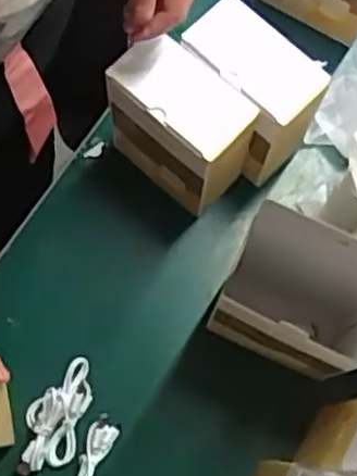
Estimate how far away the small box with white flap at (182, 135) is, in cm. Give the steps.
Endpoints: (109, 67), (239, 175)
Actual size ≈ 15.9 cm
Size in the image = √((239 - 109)² + (175 - 67)²) = 169 px
Focal length ≈ 740 px
Depth = focal length × actual size / size in the image = 740 × 15.9 / 169 = 69.6 cm
